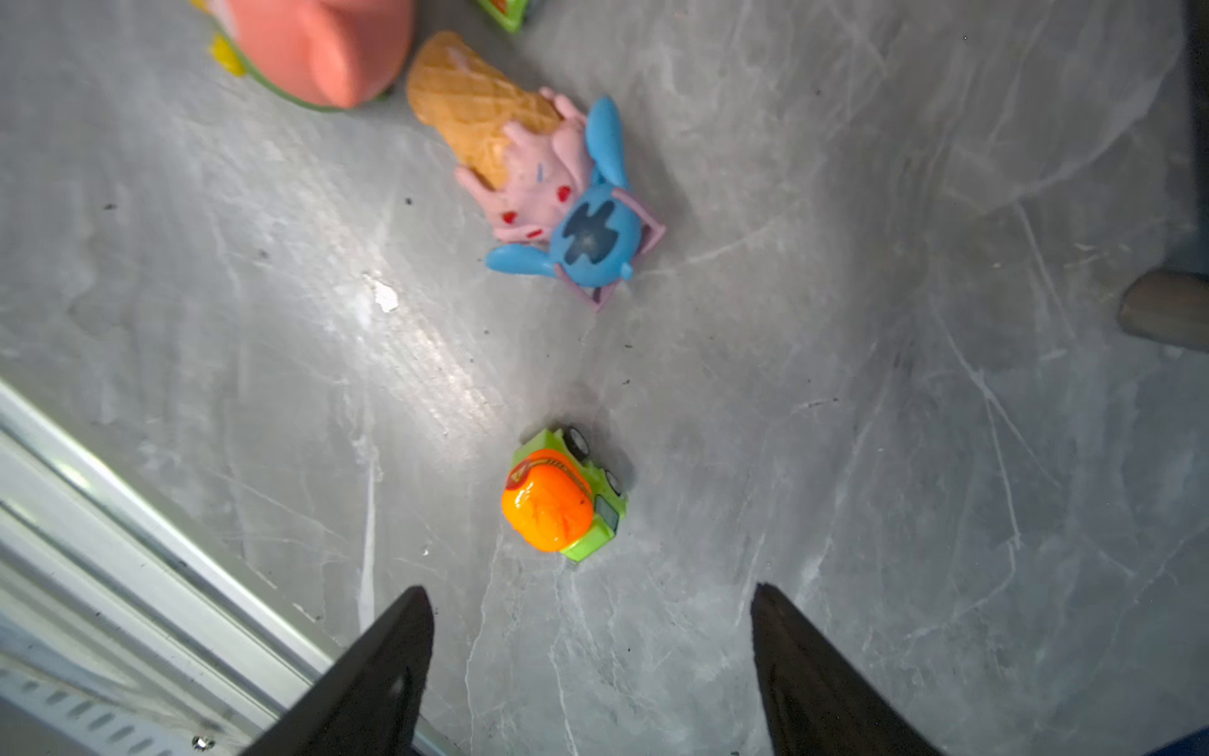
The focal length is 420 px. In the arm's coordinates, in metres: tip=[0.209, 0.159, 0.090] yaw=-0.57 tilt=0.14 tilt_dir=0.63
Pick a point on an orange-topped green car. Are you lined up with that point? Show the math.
Orange-topped green car: at (562, 501)
Spot straight below the gripper: (577, 467)
Offset right in the picture ≈ -0.006 m
Offset up in the picture ≈ -0.006 m
Picture right, in the arm's axes = (cos(yaw), sin(yaw)) = (cos(-0.57), sin(-0.57)) = (0.842, -0.540)
Picture up, in the arm's axes = (-sin(yaw), cos(yaw)) = (0.540, 0.842)
Move = offset right * picture right + offset up * picture up = -0.006 * (0.842, -0.540) + (-0.006) * (0.540, 0.842) = (-0.008, -0.002) m
New position = tip + move = (0.209, 0.159) + (-0.008, -0.002) = (0.201, 0.157) m
Distance to move = sqrt((-0.008)^2 + (-0.002)^2) = 0.008 m
Lined up (within 0.02 m)? 0.008 < 0.02, so yes
